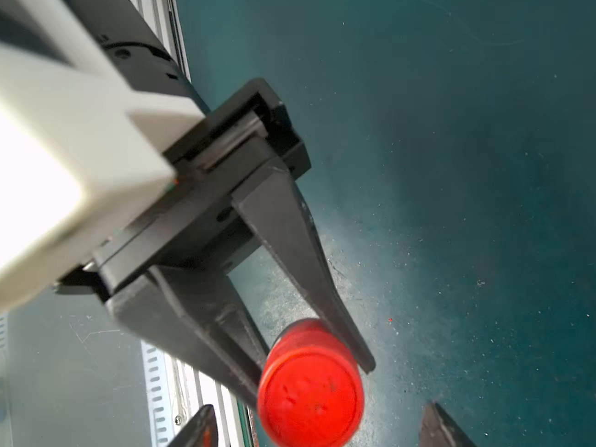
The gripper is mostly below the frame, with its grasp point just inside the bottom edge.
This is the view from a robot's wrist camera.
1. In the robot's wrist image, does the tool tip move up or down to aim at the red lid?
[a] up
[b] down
a
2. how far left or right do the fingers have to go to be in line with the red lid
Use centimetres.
0.1 centimetres left
